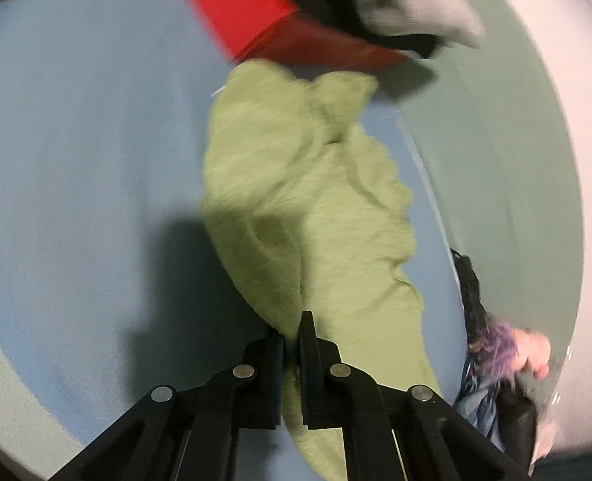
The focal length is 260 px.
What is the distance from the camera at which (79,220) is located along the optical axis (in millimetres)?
107

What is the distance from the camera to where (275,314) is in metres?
0.12

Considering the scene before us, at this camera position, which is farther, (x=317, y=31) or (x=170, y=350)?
(x=317, y=31)

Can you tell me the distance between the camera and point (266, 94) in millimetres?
178

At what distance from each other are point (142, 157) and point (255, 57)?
0.15 metres

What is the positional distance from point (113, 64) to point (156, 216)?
0.12 metres

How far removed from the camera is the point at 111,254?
0.391ft

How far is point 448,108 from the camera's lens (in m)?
0.35

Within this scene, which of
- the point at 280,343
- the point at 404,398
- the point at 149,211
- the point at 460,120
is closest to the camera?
the point at 404,398

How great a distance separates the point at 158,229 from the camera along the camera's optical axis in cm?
14.2

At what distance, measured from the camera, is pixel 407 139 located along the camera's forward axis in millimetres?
419

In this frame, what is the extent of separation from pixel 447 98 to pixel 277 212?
39.5 cm

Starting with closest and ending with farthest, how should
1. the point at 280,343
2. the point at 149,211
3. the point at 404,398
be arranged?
the point at 404,398 < the point at 280,343 < the point at 149,211

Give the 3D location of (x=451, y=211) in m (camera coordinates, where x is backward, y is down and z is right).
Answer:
(-0.439, -0.057, 0.300)

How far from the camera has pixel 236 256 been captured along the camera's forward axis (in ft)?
0.44

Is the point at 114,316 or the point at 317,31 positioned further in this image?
the point at 317,31

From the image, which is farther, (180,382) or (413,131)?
(413,131)

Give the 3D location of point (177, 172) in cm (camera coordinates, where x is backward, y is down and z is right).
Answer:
(-15.6, -4.5, -7.8)

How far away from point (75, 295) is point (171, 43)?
0.673 ft

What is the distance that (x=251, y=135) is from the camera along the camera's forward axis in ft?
0.54

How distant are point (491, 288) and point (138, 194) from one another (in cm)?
63.5

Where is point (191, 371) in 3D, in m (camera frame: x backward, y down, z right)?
(-0.134, 0.079, -0.063)

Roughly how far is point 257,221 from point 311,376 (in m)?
0.10
